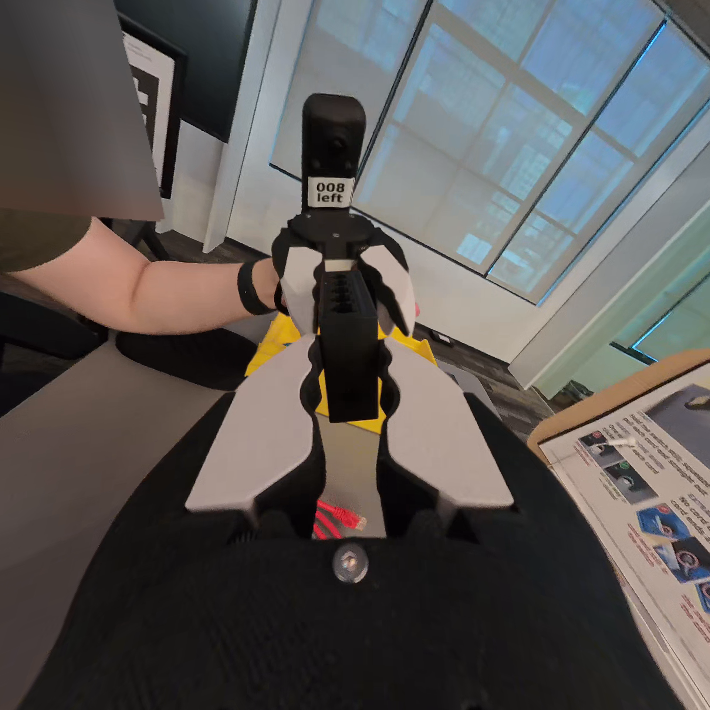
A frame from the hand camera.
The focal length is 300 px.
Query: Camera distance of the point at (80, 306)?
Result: Approximately 35.6 cm.
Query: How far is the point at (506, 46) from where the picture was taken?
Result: I'd estimate 214.5 cm.
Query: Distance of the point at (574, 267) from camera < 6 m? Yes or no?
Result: Yes
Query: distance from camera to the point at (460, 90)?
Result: I'd say 227.3 cm.
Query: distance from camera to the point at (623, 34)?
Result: Close to 211.4 cm.
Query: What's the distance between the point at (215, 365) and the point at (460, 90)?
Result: 292.5 cm
